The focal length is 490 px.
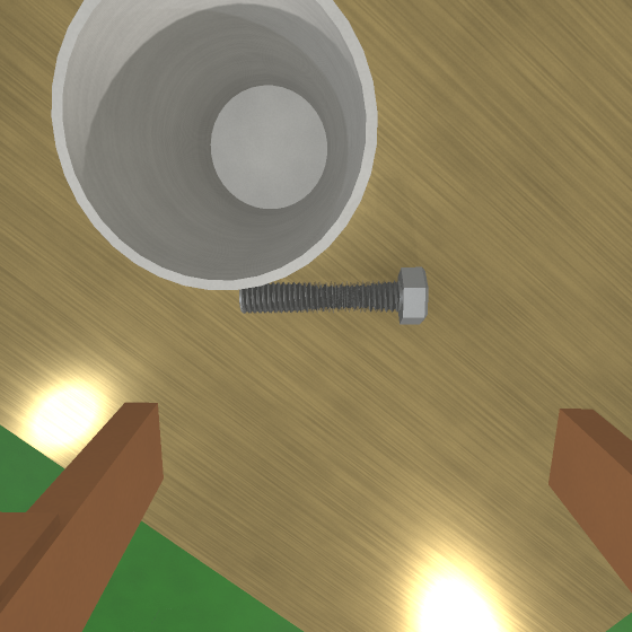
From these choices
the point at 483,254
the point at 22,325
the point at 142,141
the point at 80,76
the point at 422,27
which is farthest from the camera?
the point at 22,325

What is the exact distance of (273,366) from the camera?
268 millimetres

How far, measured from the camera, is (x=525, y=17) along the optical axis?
0.707ft

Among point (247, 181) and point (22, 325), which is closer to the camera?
point (247, 181)

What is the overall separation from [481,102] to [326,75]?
3.80 inches

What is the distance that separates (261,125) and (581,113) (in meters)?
0.148

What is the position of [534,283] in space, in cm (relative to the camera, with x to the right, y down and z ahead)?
(11.0, -1.6, 24.8)

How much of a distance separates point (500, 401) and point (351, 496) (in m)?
0.101

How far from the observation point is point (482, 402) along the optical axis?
0.877 feet

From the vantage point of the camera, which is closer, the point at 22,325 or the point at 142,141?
the point at 142,141

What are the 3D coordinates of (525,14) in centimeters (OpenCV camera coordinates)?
(9.2, -13.2, 21.5)

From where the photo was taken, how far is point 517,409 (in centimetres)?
26.7

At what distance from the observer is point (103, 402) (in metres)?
0.279

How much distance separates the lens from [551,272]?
0.807ft

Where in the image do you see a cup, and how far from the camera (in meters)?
(214, 132), 0.232 meters

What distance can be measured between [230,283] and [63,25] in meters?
0.175

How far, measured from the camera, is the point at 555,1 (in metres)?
0.213

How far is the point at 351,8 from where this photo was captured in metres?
0.218

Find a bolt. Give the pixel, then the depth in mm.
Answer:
(370, 296), 236 mm
